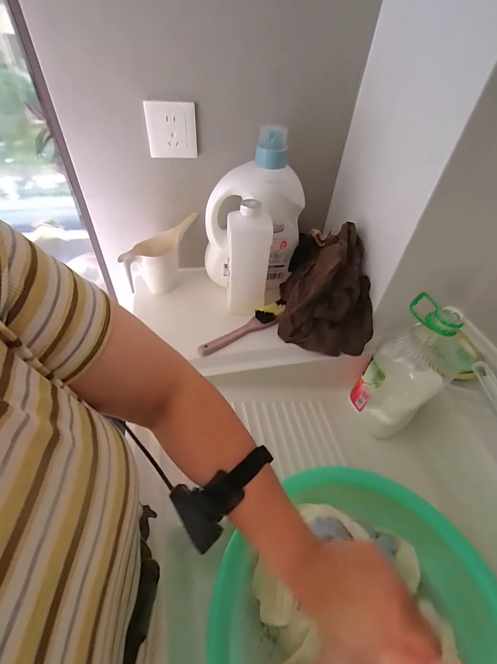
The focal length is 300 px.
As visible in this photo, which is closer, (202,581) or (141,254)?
(202,581)

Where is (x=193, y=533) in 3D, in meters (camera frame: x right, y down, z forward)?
(-0.058, 0.213, 0.323)

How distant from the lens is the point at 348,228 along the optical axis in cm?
57.7

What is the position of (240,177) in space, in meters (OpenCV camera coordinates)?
(-0.015, -0.277, 0.549)

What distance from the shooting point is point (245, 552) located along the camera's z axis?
1.404 feet

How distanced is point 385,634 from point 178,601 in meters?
0.263

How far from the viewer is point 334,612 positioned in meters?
0.269

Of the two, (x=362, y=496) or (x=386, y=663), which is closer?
(x=386, y=663)

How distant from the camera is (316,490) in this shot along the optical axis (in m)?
0.447

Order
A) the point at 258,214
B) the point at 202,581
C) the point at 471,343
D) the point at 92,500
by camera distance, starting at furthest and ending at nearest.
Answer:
1. the point at 471,343
2. the point at 258,214
3. the point at 202,581
4. the point at 92,500

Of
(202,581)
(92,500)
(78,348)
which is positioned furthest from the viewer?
(202,581)

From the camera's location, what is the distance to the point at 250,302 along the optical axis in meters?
0.650

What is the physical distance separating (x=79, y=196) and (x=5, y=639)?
66.3 cm

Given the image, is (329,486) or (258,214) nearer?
(329,486)

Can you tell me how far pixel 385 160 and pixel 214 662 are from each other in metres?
0.850

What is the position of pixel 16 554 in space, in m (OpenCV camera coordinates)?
(-0.120, 0.115, 0.158)

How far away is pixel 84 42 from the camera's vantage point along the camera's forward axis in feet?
1.490

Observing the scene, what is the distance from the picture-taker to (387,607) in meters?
0.267

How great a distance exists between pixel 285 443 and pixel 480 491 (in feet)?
1.058

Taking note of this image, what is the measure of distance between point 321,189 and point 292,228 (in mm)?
213

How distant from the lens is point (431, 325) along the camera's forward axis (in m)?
0.448

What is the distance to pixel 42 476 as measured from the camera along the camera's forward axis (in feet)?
0.590
